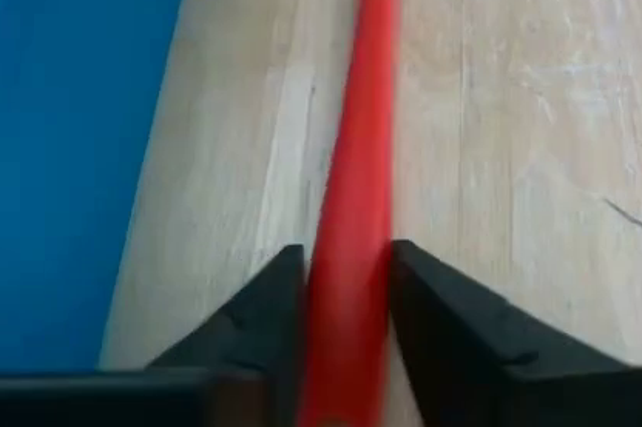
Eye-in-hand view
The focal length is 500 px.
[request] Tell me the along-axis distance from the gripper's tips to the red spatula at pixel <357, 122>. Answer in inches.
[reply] The approach depth from the fingertips to the red spatula at pixel <357, 122> is about 0.3 inches.
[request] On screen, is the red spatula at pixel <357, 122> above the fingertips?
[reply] Yes.
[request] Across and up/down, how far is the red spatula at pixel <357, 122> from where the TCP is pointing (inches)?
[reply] The planar move that aligns the end effector with the red spatula at pixel <357, 122> is 0.1 inches right and 1.1 inches up.
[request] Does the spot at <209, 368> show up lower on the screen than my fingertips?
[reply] Yes.
